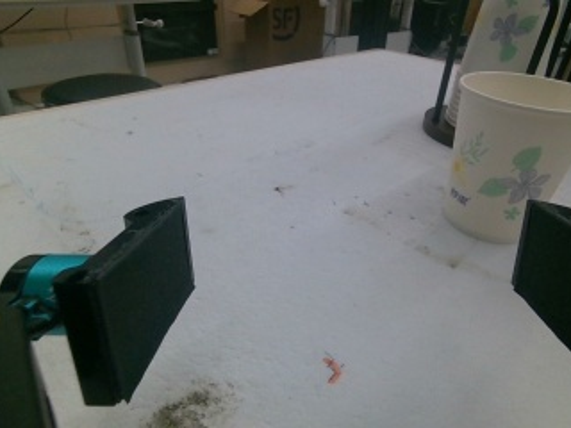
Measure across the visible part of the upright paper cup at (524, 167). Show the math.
Actual span ≈ 9.9 cm
Endpoints: (515, 241), (536, 74)
Span in pixels = √((536 - 515)² + (241 - 74)²) = 168 px
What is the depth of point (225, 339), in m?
0.156
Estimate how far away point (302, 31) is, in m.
2.543
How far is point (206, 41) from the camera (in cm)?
271.3
